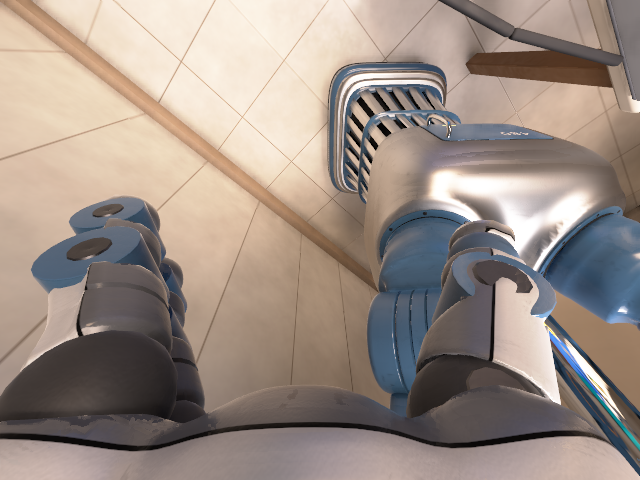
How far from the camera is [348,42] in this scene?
103.5 centimetres

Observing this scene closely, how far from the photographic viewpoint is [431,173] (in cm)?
36.9

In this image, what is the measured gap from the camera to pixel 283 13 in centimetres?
98.1

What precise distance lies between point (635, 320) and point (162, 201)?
43.46 inches

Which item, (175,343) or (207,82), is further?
(207,82)

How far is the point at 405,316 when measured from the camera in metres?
0.257

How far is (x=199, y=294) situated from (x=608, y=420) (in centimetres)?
80.7

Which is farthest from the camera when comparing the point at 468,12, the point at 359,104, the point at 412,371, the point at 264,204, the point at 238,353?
the point at 264,204

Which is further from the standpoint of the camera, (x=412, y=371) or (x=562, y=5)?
(x=562, y=5)

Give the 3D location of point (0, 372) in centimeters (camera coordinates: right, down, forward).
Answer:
(-50.7, 21.0, 40.7)

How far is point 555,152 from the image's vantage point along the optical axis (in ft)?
1.222

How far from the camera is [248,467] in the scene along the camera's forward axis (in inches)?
1.06

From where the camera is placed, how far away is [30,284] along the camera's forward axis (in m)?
0.497

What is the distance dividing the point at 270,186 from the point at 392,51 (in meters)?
0.815

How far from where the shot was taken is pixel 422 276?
0.313 m

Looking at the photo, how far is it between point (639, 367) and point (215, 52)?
230.0 cm

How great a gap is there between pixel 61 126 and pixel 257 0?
0.796 metres

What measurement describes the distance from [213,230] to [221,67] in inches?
27.46

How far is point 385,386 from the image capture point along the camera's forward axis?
263 millimetres

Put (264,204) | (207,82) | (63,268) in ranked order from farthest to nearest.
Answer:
(264,204), (207,82), (63,268)

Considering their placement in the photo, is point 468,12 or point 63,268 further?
point 468,12

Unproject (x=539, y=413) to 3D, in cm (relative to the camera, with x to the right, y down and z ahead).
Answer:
(3.1, 2.5, 3.7)

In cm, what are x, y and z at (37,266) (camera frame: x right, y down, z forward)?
(-6.7, 0.6, 6.1)
